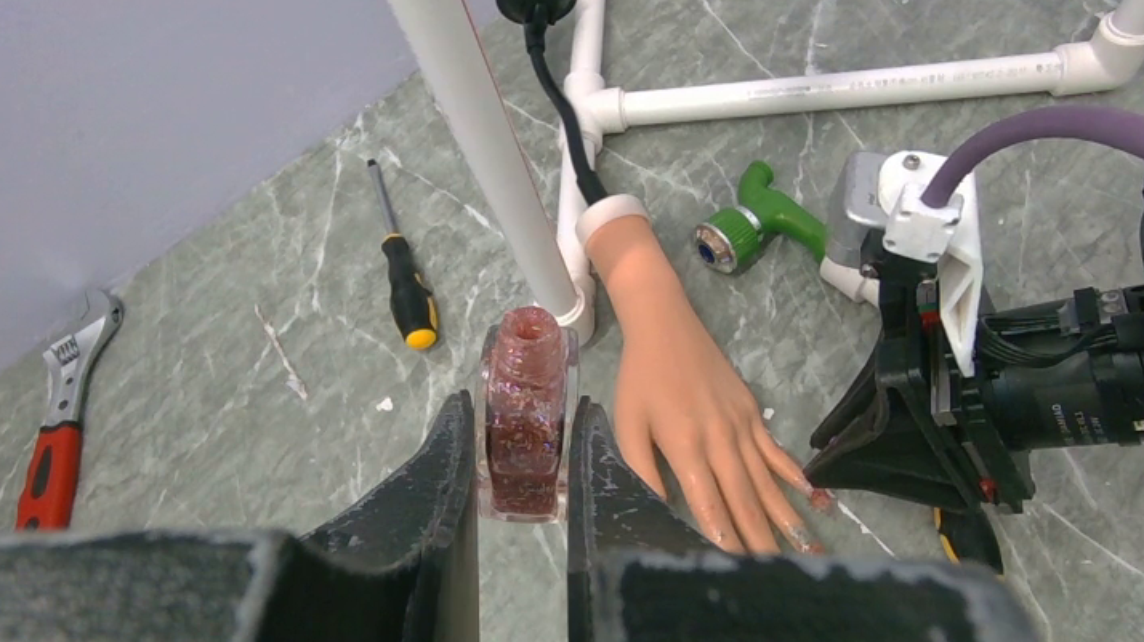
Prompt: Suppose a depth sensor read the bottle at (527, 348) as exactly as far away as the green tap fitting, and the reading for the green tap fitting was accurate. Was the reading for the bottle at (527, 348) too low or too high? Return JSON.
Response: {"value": "too high"}

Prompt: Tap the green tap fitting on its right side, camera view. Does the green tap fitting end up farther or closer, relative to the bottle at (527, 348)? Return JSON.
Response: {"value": "closer"}

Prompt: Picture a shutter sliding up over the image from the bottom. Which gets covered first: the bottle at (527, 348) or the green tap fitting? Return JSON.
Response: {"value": "the bottle"}

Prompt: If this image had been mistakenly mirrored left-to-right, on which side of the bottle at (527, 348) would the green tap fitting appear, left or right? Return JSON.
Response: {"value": "left"}

